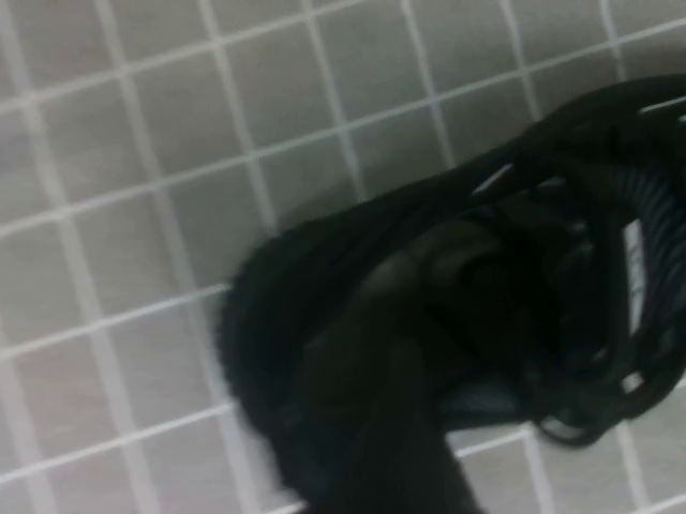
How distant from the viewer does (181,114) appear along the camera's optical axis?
265 millimetres

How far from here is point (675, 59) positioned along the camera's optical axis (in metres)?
0.275

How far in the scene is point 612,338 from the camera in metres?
0.225

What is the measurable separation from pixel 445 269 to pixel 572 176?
2.48 inches

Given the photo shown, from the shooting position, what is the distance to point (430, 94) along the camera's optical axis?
27.0 centimetres

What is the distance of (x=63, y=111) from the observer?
26.3cm

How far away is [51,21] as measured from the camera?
0.864ft

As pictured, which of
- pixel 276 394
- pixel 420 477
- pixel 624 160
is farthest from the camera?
pixel 276 394

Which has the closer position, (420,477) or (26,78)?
(420,477)

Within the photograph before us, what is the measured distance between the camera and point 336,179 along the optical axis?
0.879 feet

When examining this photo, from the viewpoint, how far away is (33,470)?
262 millimetres

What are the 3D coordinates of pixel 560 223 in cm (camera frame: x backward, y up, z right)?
(-23.5, 1.5, 8.2)

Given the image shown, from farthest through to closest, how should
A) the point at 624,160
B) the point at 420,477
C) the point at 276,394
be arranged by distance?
the point at 276,394, the point at 624,160, the point at 420,477

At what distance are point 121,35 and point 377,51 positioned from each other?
0.344 feet

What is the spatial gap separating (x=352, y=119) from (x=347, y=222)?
0.047 metres

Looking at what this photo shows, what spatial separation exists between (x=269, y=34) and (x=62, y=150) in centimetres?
9.6

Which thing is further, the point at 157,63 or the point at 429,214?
the point at 157,63

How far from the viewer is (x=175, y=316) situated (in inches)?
10.42

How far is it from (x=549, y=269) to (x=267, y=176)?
0.383ft

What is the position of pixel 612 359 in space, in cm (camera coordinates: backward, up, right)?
(-22.5, -3.3, 9.6)

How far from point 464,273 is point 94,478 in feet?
0.562

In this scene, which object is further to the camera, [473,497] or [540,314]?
[473,497]

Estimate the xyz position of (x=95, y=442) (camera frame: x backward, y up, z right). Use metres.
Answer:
(-0.263, -0.072, -0.096)
